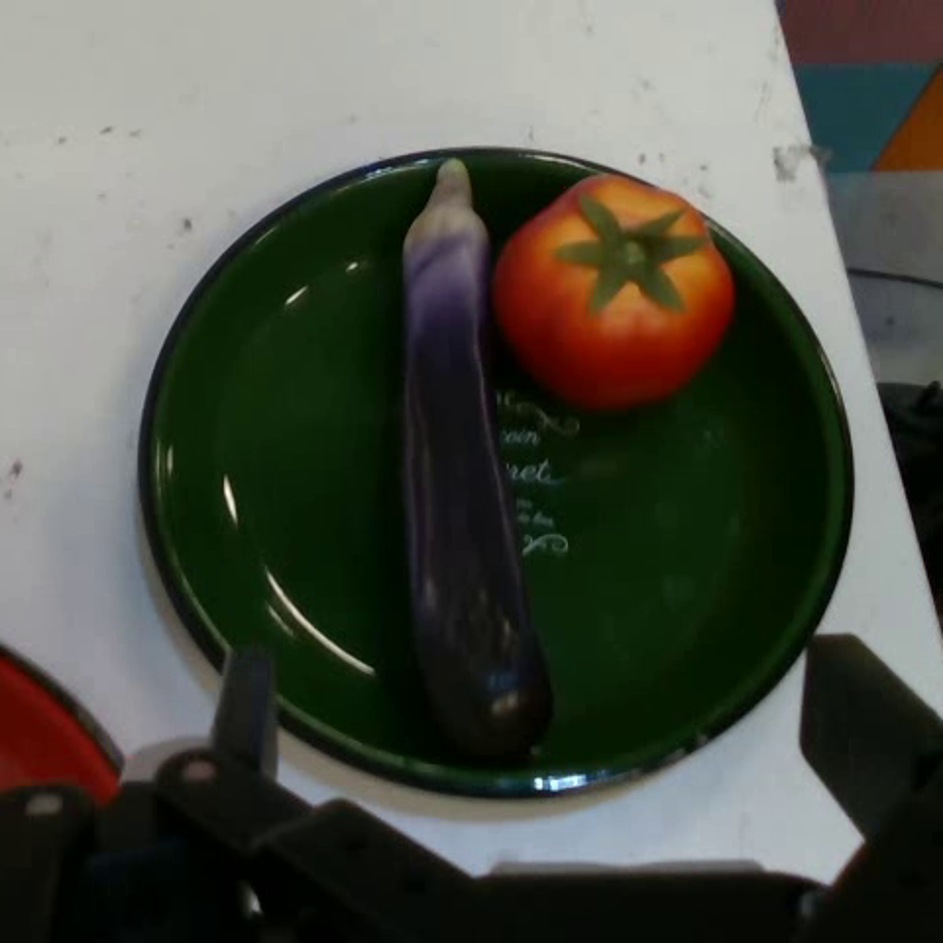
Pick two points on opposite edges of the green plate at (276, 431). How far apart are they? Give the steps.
Physical span ≈ 22.3 cm
Edge pixels: (147, 394), (836, 577)
Span in pixels = √((836 - 147)² + (577 - 394)²) = 713 px
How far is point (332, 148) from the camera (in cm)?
46.9
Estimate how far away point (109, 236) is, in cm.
45.6
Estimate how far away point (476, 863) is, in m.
0.362
